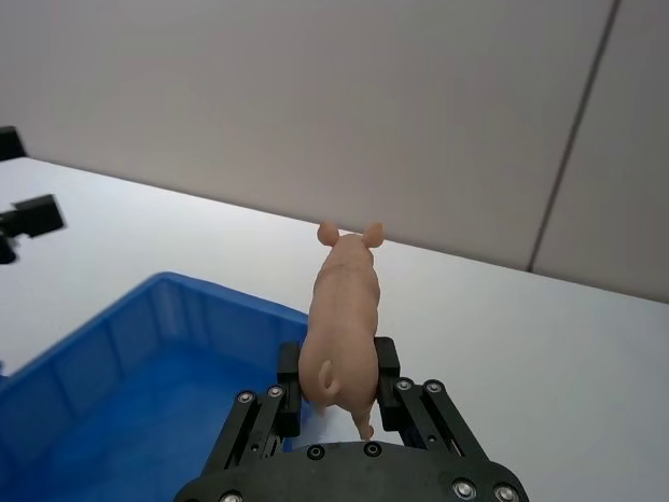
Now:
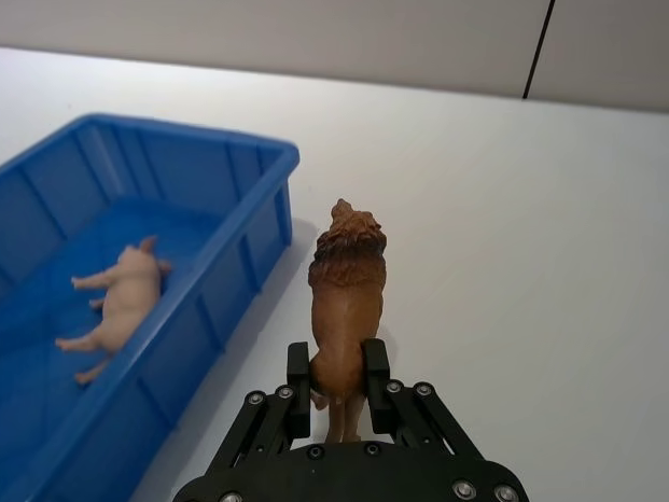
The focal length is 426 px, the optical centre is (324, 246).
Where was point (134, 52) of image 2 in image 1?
[191, 187]
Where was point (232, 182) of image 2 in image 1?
[273, 344]
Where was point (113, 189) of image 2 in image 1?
[169, 331]
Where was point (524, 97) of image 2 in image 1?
[528, 270]
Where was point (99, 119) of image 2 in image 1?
[170, 277]
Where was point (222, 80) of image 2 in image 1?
[265, 223]
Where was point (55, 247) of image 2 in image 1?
[115, 385]
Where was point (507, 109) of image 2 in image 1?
[513, 280]
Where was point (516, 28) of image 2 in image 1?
[521, 215]
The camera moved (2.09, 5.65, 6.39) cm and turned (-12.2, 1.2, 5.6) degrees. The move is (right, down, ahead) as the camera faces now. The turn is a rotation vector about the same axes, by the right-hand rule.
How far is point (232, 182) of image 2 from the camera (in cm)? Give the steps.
Same point in image 1: (273, 344)
Lens distortion: small
Without the rotation = (273, 344) rotated by (12.2, -1.2, -5.6) degrees = (271, 257)
Shift in y = 257 - 182 = 75 px
Pixels from centre = 257 - 246 = 11 px
Depth = (focal length * move down - pixels from centre * move ahead) / shift = (426 * 5.65 - 11 * 6.39) / 75 = (2406.9 - 70.29) / 75 = 2336.61 / 75 = 31.2 cm
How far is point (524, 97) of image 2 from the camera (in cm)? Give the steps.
Same point in image 1: (528, 270)
Lens distortion: small
Without the rotation = (528, 270) rotated by (12.2, -1.2, -5.6) degrees = (517, 159)
Shift in y = 159 - 97 = 62 px
Pixels from centre = 159 - 246 = -87 px
Depth = (focal length * move down - pixels from centre * move ahead) / shift = (426 * 5.65 - (-87) * 6.39) / 62 = (2406.9 - (-555.93)) / 62 = 2962.83 / 62 = 47.8 cm
